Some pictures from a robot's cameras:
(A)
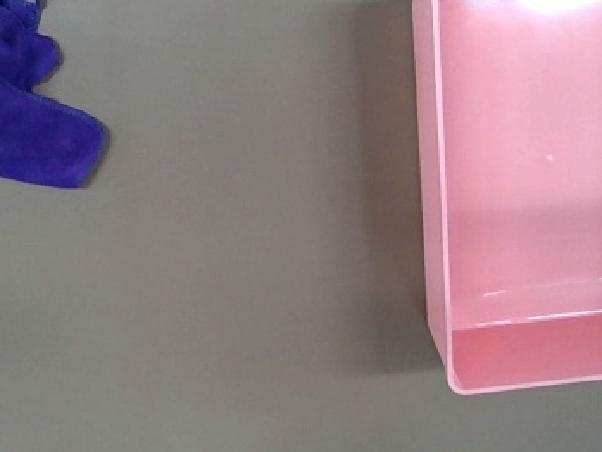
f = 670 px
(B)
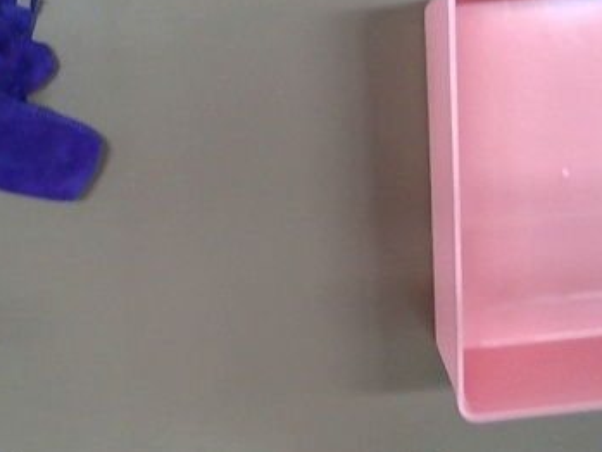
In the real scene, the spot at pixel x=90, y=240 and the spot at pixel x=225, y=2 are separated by twenty-two centimetres, point to point.
